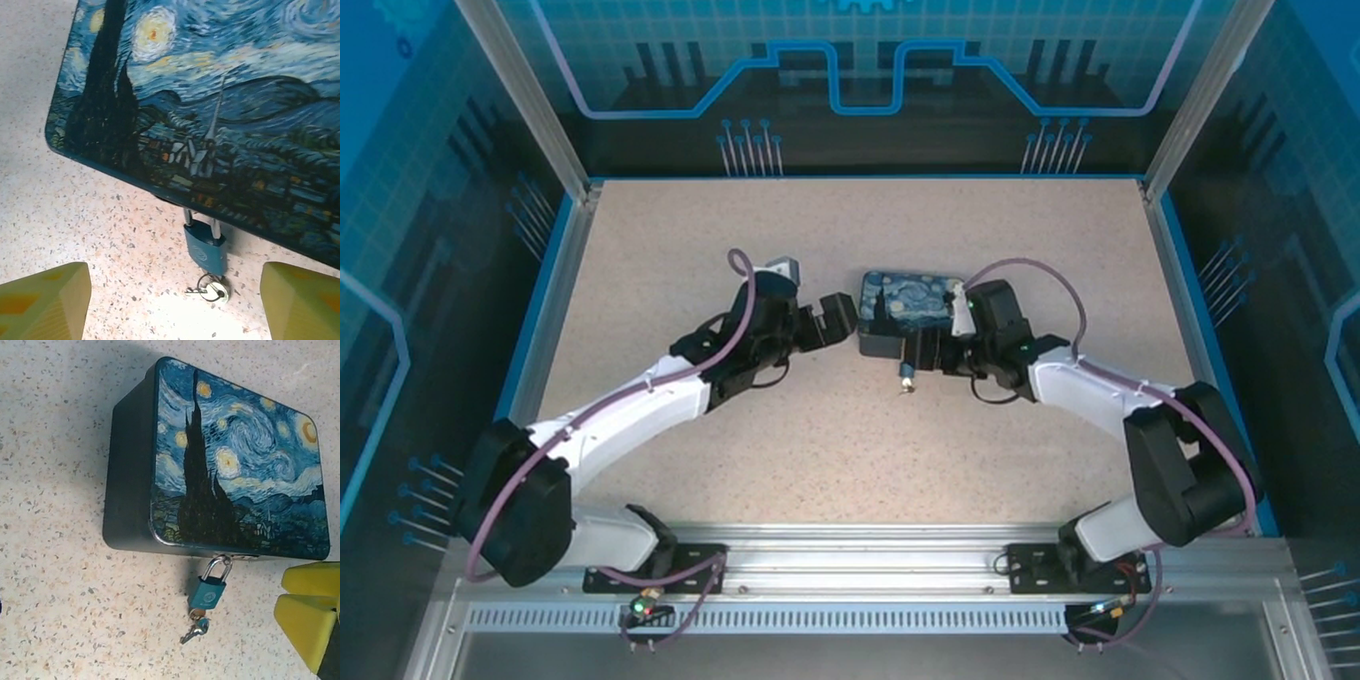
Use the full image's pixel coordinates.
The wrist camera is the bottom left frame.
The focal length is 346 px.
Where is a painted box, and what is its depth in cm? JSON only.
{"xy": [250, 468], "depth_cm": 25.2}
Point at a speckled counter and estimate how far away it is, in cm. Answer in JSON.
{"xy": [11, 388], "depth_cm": 24.9}
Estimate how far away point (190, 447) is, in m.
0.226
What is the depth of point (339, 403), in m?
0.511
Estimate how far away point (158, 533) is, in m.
0.197
